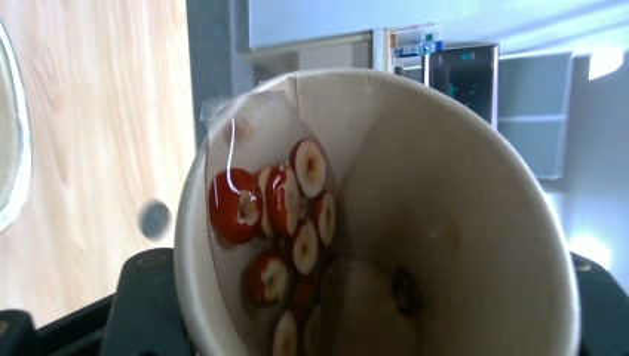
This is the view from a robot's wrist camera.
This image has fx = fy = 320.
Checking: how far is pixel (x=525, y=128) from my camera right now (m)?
The range from the camera to pixel (x=525, y=128) is 1.814 metres.
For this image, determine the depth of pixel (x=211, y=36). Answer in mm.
Pixel (x=211, y=36) sits 1394 millimetres from the camera.
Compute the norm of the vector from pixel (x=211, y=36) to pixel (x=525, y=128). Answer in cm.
Pixel (x=211, y=36) and pixel (x=525, y=128) sit about 173.5 centimetres from each other.
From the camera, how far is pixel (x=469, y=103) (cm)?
The camera is separated from pixel (x=469, y=103) by 160.4 centimetres.
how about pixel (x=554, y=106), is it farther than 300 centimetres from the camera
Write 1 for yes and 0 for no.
0
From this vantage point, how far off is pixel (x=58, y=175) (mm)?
The estimated depth of pixel (x=58, y=175) from the camera is 309 millimetres.
